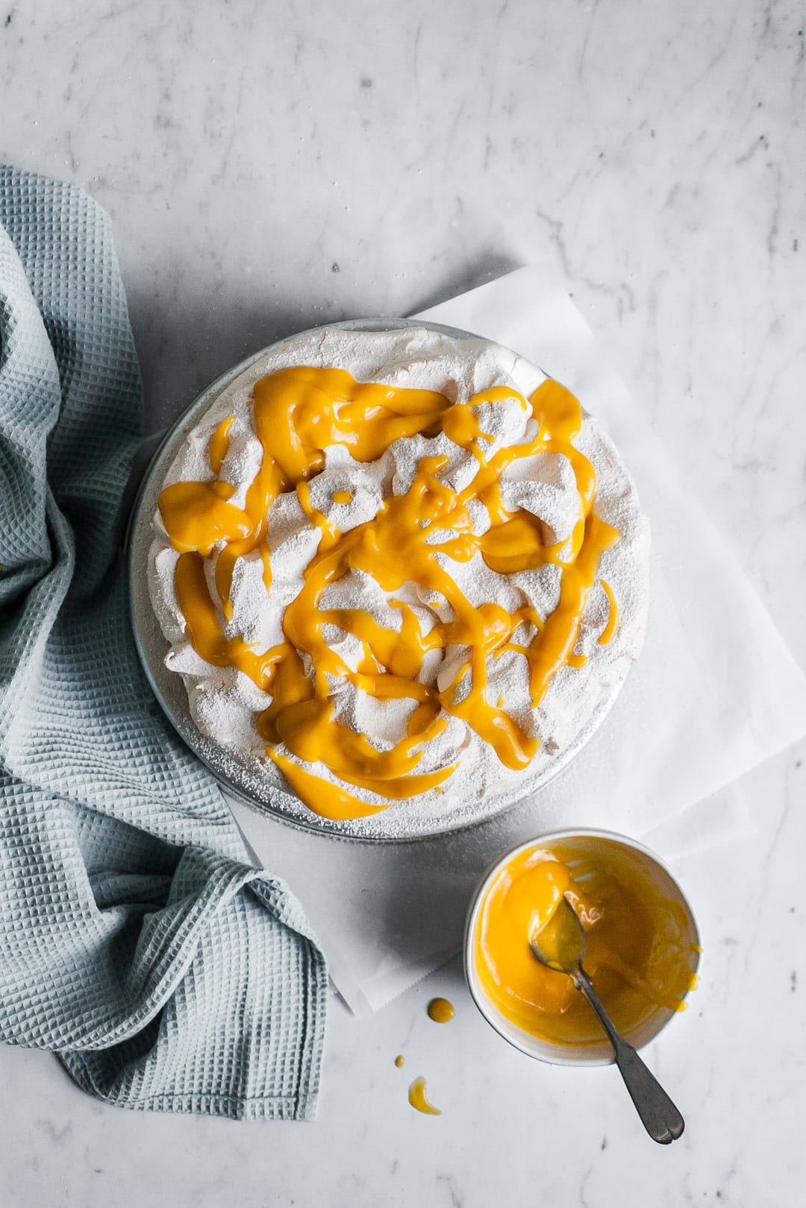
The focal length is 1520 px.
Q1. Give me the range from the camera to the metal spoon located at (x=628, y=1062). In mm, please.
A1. 731 mm

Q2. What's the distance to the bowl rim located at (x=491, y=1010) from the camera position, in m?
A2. 0.736 m

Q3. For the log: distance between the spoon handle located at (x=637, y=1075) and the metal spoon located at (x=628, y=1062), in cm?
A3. 0.7 cm

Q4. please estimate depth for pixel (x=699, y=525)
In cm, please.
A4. 79.3 cm

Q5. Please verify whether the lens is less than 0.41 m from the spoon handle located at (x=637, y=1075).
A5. no

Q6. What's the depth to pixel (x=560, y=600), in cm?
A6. 66.8 cm

